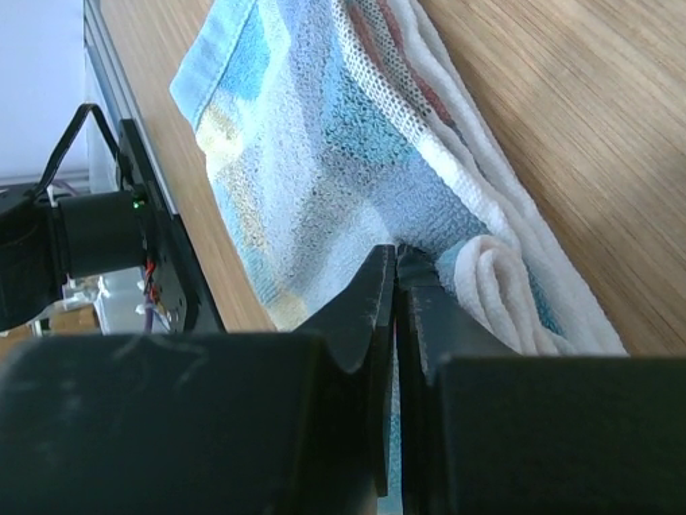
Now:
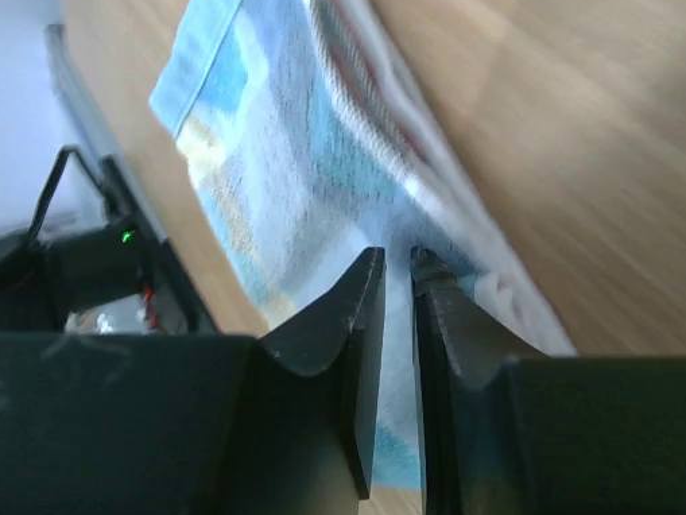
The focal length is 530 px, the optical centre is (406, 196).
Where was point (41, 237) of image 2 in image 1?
[48, 194]
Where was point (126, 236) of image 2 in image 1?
[135, 205]
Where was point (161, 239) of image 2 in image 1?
[171, 212]
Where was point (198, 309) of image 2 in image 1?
[201, 289]
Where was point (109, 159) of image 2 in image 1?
[127, 123]
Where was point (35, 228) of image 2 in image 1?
[44, 184]
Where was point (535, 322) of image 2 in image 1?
hidden
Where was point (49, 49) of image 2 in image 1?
out of view
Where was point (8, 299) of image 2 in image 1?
[5, 255]
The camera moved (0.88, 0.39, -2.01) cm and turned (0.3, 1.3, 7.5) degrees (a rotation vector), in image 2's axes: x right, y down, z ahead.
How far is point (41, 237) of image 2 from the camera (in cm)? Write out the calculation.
Match in image 1: (48, 194)
Lens distortion: small
Without the rotation = (48, 194) rotated by (-0.3, -1.3, -7.5) degrees = (33, 245)
Parallax in x = 33 - 41 = -8 px, too small to triangulate
Depth: about 39.6 cm
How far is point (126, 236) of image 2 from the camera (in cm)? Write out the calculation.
Match in image 1: (135, 205)
Lens distortion: small
Without the rotation = (135, 205) rotated by (-0.3, -1.3, -7.5) degrees = (123, 244)
Parallax in y = 244 - 236 = 8 px, too small to triangulate
Depth: about 42.0 cm
